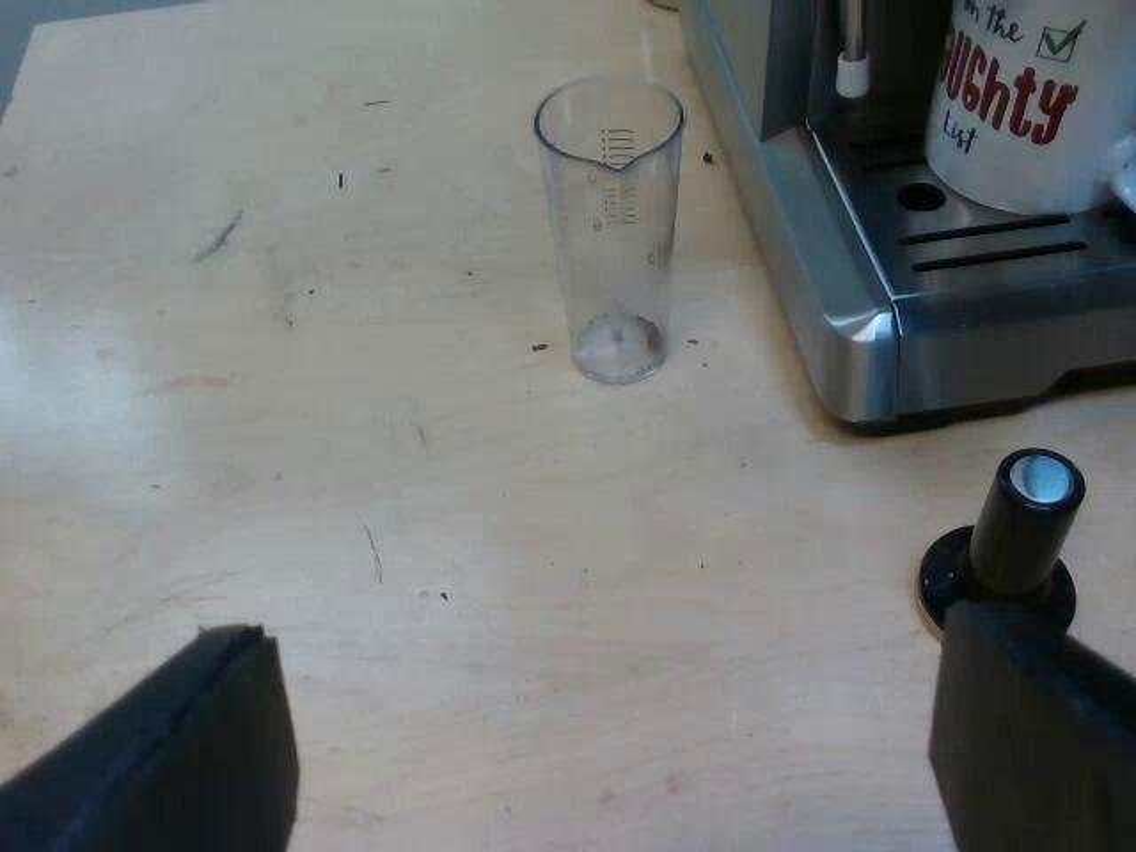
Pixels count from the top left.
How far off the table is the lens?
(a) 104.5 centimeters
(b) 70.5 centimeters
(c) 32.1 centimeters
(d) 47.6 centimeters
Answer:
c
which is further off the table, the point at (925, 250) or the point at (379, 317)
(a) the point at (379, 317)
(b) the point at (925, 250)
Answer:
b
